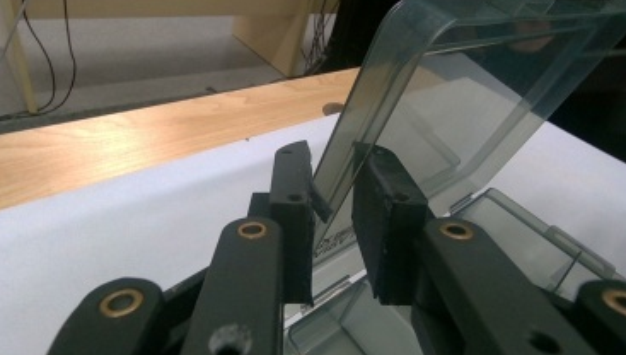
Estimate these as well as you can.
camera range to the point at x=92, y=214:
22cm
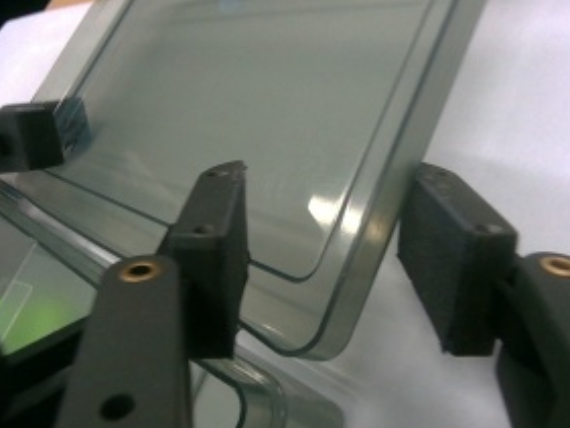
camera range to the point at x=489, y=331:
7cm
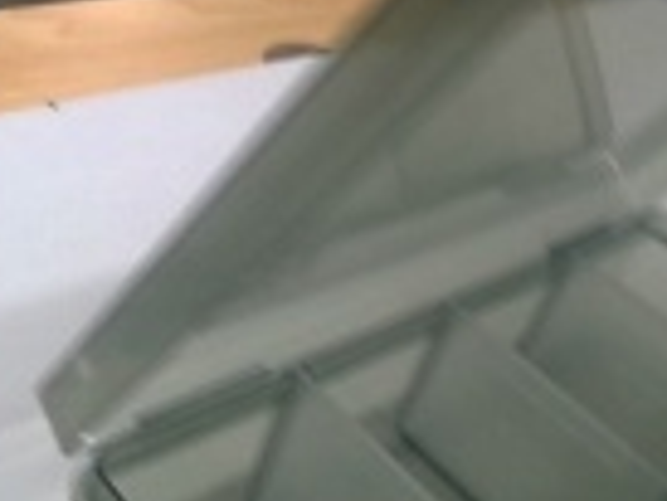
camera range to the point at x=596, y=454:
22cm
